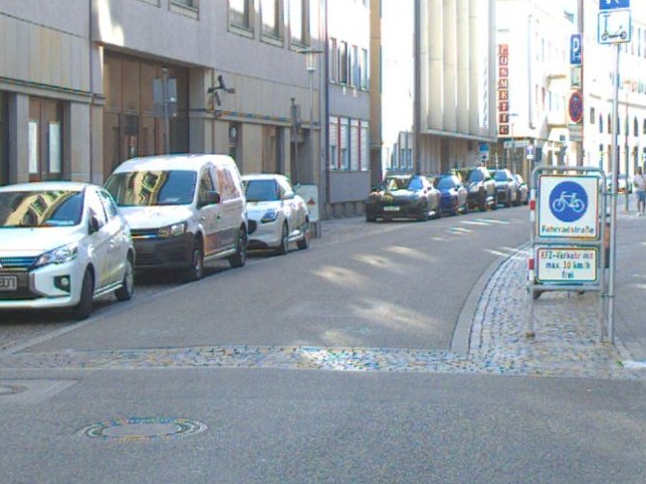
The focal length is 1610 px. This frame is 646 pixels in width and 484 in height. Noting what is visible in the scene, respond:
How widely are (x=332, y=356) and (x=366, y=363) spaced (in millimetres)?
560

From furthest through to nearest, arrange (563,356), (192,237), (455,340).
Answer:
(192,237) → (455,340) → (563,356)

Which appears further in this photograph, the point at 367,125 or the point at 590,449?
the point at 367,125

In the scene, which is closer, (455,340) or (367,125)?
(455,340)

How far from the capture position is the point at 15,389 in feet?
38.4

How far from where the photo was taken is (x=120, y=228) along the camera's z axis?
2018cm

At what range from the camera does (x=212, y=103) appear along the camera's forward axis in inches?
1542

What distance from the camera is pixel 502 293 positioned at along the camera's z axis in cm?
2029

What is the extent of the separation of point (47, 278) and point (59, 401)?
22.2ft

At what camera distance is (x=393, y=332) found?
15.7 m

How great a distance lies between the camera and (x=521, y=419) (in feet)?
33.0

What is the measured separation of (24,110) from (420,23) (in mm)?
41194

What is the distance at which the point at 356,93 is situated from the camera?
5523 centimetres

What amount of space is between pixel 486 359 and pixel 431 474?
17.9 feet

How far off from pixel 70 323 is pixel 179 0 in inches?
769

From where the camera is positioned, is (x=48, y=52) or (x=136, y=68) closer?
(x=48, y=52)

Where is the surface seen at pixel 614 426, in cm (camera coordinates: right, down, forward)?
(180, 110, 991)

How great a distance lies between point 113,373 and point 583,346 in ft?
15.5

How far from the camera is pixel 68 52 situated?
95.9ft

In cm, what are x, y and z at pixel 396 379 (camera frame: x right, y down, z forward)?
(56, 98, 1209)

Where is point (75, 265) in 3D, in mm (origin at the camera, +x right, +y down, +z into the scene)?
(-2719, 246, 17905)

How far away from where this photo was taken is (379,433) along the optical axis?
373 inches

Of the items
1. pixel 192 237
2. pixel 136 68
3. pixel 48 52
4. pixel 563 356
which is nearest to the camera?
pixel 563 356
